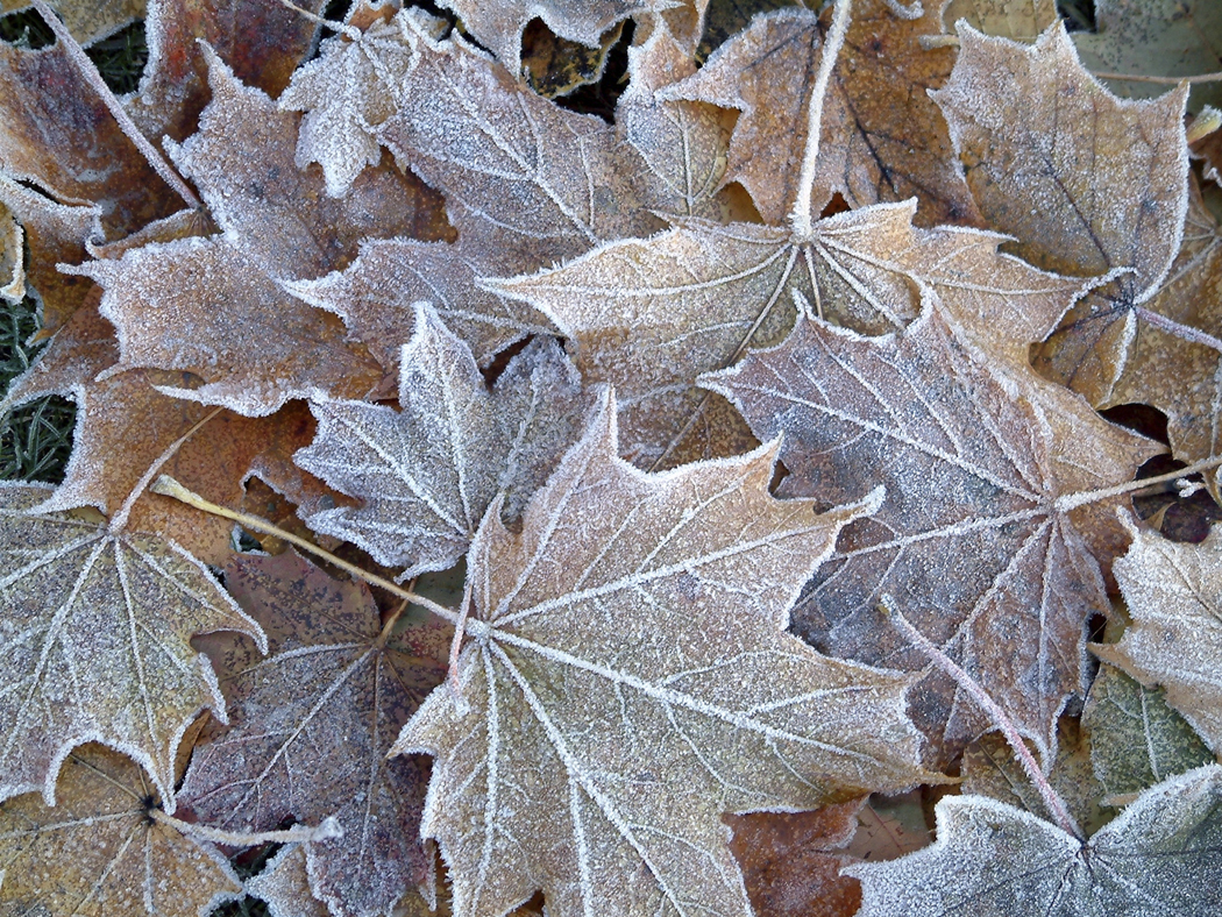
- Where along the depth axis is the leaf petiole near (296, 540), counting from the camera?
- Roughly 11.9 inches.
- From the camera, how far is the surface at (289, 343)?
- Roughly 11.7 inches.
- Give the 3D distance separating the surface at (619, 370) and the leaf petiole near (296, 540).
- Roughly 3.3 inches.
